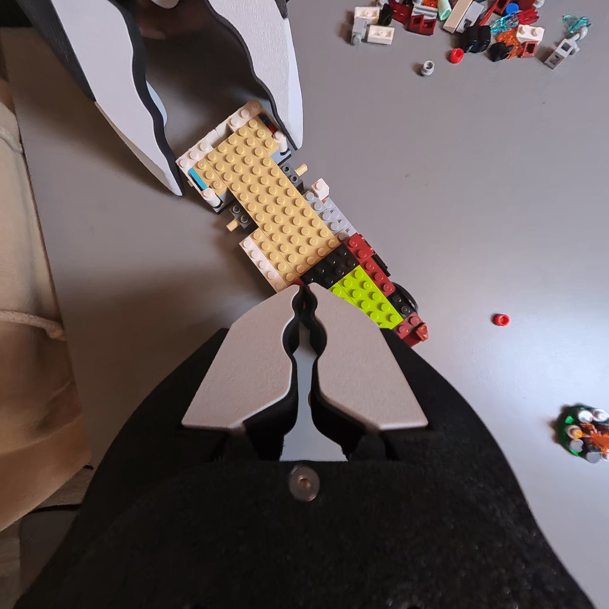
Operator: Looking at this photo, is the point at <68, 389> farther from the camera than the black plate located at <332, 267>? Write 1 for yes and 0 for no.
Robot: 1
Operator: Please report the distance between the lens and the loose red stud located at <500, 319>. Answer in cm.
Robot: Maybe 16.5 cm.
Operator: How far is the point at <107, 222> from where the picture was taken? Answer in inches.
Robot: It's roughly 7.1 in from the lens.
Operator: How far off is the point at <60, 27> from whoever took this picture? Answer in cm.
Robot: Around 11.3 cm.
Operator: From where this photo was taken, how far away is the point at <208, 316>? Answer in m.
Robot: The camera is 0.176 m from the point at <208, 316>.
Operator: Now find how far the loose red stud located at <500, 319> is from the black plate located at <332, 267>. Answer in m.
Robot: About 0.116 m.
